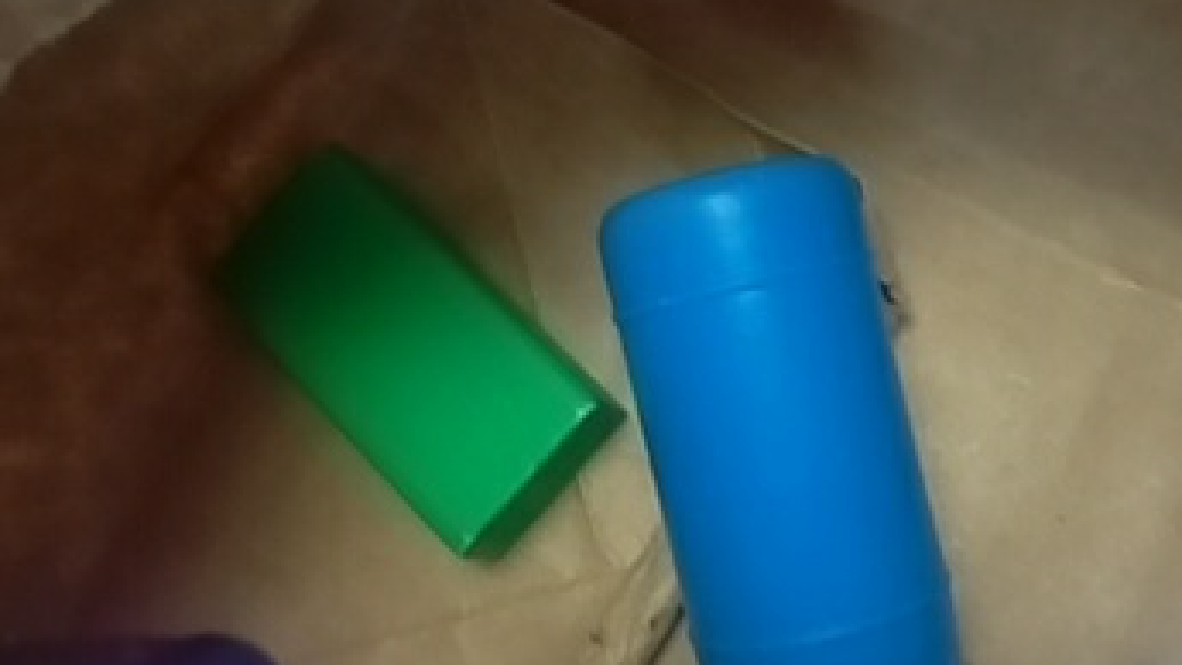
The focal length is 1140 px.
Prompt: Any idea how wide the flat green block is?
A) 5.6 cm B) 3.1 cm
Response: B)

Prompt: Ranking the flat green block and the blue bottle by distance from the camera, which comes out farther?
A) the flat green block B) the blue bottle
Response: A)

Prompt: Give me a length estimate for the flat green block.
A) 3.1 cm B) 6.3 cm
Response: B)

